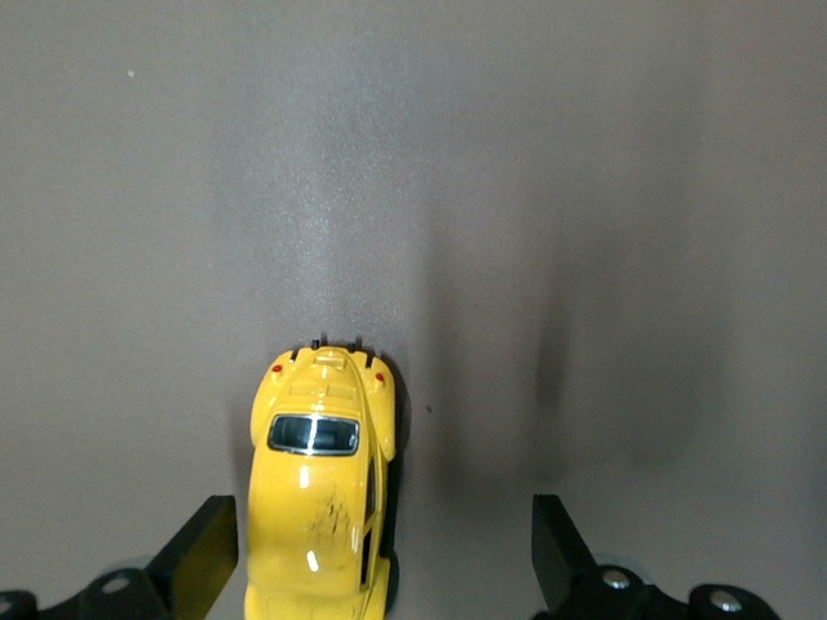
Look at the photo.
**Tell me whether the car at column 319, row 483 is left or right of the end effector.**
Left

